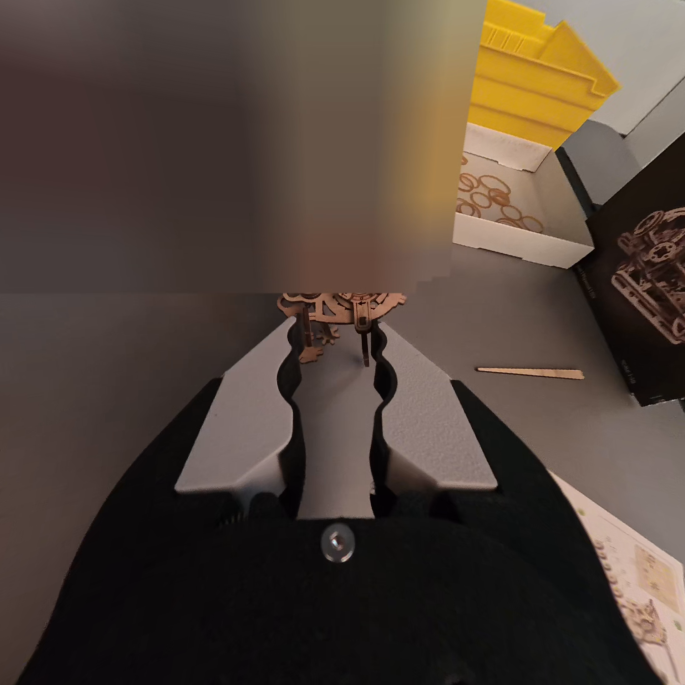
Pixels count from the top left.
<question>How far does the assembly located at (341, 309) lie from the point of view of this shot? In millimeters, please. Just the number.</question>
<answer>149</answer>
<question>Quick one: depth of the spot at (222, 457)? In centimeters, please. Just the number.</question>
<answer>6.9</answer>
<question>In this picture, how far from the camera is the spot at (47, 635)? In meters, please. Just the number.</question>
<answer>0.043</answer>
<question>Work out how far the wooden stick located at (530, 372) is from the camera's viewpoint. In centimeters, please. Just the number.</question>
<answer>24.7</answer>
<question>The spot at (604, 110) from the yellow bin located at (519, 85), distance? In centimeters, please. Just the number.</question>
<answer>316.9</answer>
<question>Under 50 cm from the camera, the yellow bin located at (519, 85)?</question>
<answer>Yep.</answer>
